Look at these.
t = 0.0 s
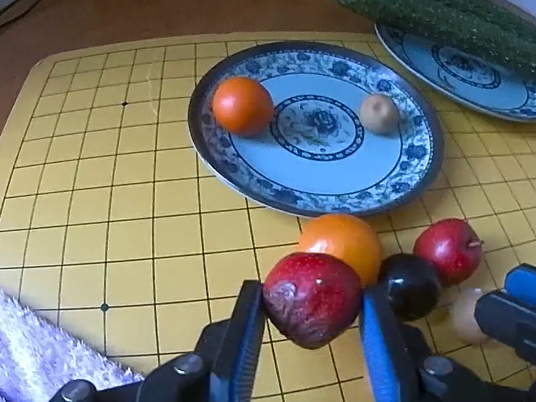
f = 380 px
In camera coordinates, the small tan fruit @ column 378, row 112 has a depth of 209 mm.
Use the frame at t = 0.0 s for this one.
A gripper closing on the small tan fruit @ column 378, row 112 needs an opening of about 26 mm.
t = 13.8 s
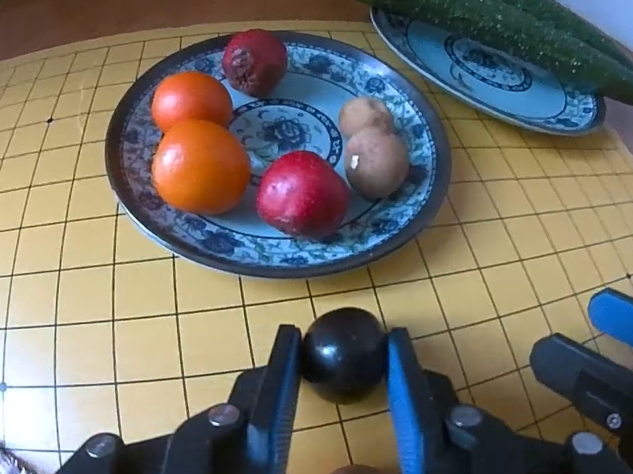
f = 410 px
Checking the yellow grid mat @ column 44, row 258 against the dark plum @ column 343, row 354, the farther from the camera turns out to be the yellow grid mat.
